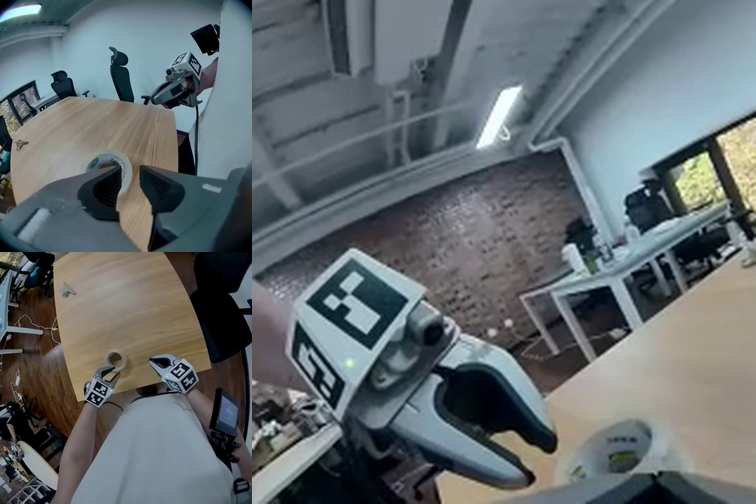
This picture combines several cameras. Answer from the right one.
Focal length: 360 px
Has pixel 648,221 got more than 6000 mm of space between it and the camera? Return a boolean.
false
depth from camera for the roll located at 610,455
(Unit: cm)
26.9 cm.
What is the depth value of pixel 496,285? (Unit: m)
It's about 4.414 m away.
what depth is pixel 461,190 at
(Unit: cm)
It's about 454.9 cm away.
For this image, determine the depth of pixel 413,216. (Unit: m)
Maybe 4.371 m.
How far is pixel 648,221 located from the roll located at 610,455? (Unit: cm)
Close to 358.0 cm.
